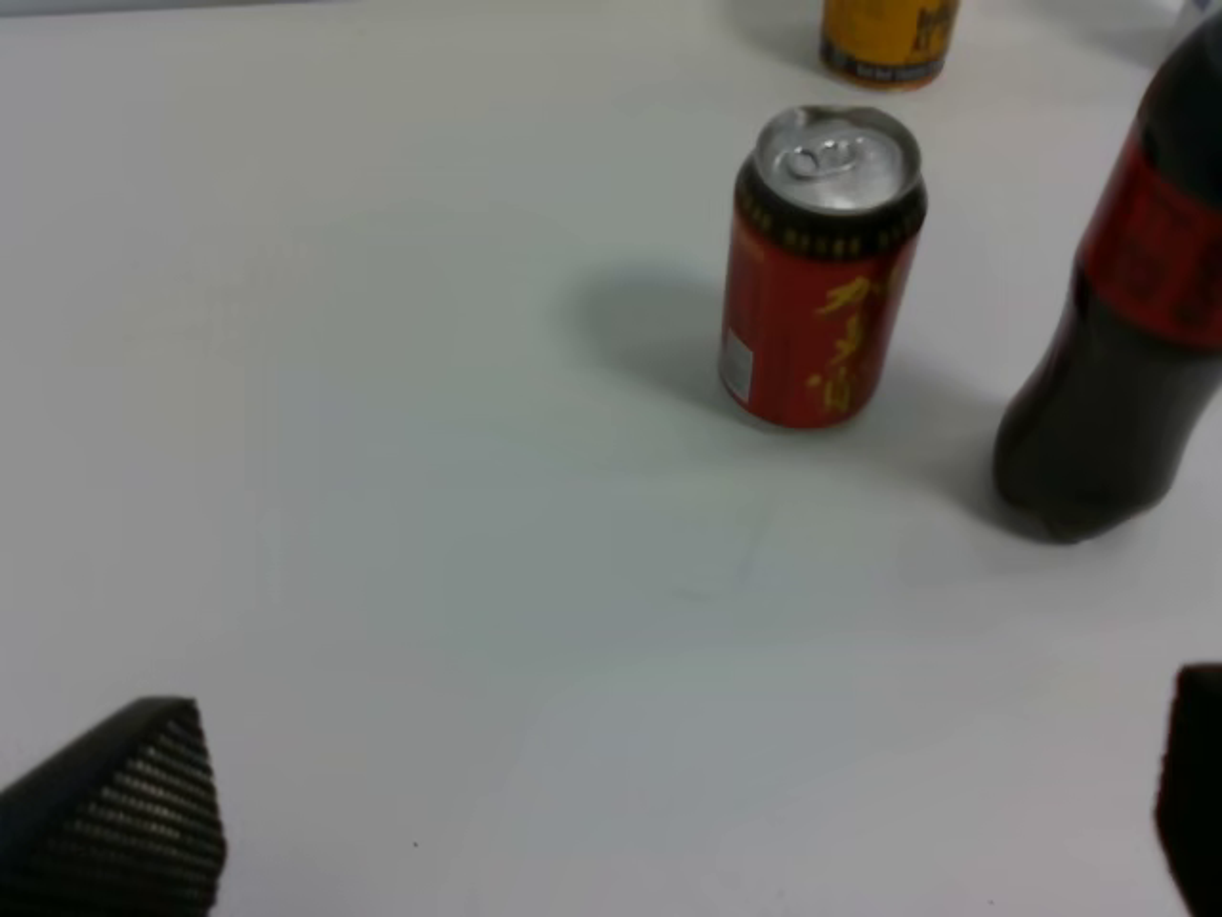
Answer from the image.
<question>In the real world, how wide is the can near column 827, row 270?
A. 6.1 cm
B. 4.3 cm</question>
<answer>A. 6.1 cm</answer>
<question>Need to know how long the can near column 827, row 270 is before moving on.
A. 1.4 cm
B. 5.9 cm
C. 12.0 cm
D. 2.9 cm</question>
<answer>C. 12.0 cm</answer>
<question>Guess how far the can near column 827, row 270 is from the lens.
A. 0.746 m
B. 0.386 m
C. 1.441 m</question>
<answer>B. 0.386 m</answer>
